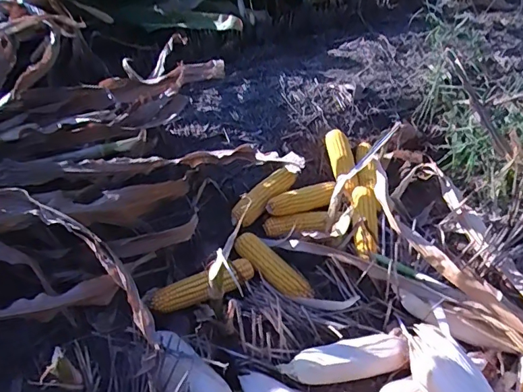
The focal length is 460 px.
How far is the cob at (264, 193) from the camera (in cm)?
100.4
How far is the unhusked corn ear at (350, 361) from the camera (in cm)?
76.9
